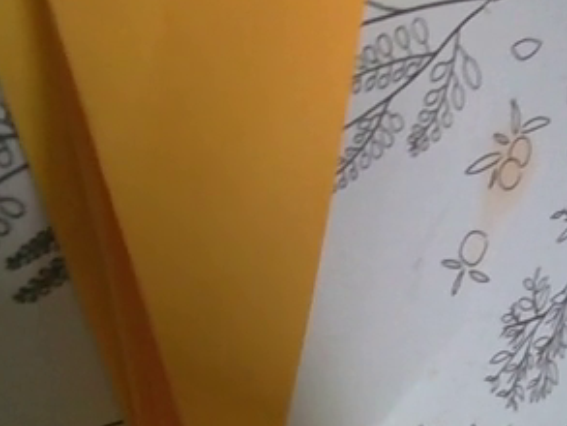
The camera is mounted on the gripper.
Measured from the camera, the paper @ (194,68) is 7.8 centimeters away.
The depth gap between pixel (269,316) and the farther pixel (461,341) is 2.4 centimeters.
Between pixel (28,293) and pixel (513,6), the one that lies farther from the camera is pixel (513,6).
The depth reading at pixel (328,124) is 8.8 centimeters.
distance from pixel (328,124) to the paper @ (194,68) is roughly 1.8 centimeters
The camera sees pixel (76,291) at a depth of 7.7 centimeters.
